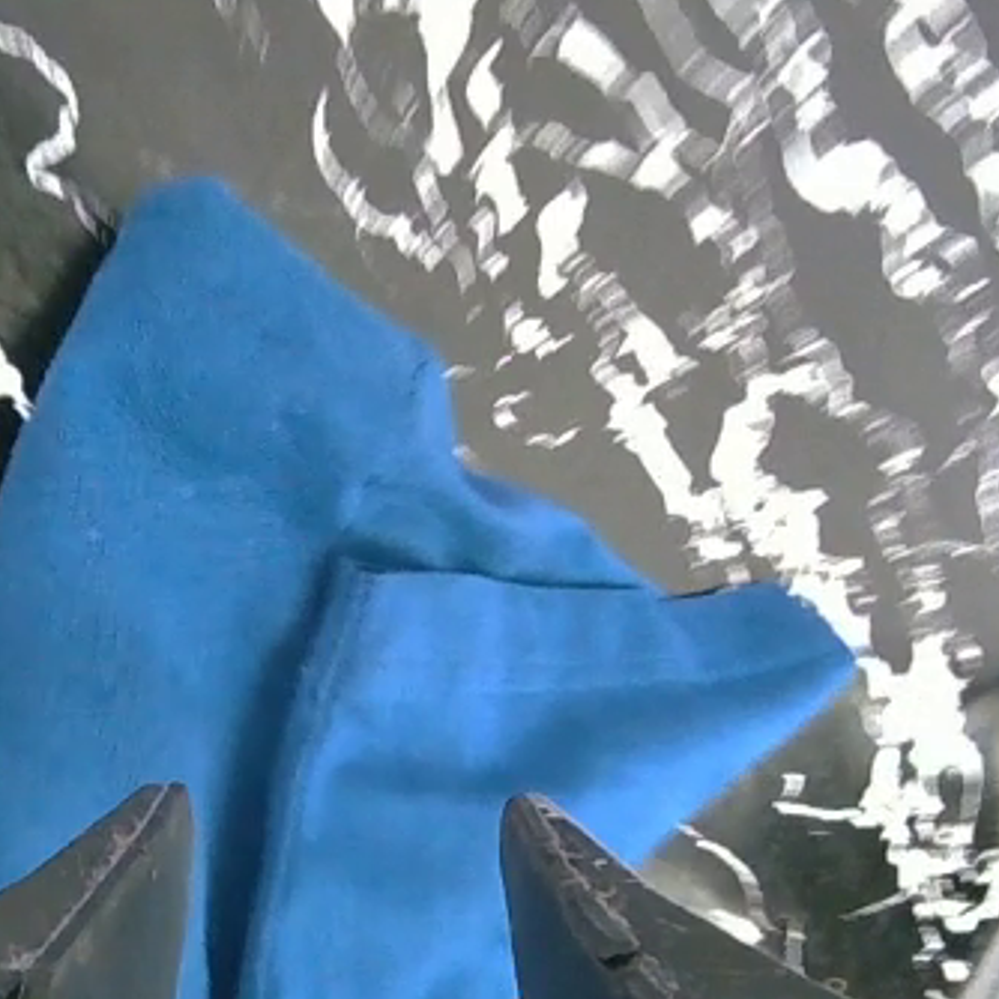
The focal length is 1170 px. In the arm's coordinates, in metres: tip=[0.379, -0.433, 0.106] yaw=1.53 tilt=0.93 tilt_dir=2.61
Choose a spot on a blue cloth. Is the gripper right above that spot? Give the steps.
Blue cloth: pixel (246, 587)
Going straight down, the gripper lands at: (144, 747)
Error right in the picture ≈ 0.020 m
Error up in the picture ≈ 0.029 m
Picture right, in the arm's axes = (cos(yaw), sin(yaw)) = (cos(1.53), sin(1.53)) = (0.041, 0.999)
Picture up, in the arm's axes = (-sin(yaw), cos(yaw)) = (-0.999, 0.041)
Move = error right × picture right + error up × picture up = 0.020 × (0.041, 0.999) + 0.029 × (-0.999, 0.041) = (-0.028, 0.021) m
Target = tip + move = (0.379, -0.433) + (-0.028, 0.021) = (0.351, -0.412) m
Length of the move = √((-0.028)² + 0.021²) = 0.035 m
Lined up (within 0.02 m)? 0.035 ≥ 0.02, so no
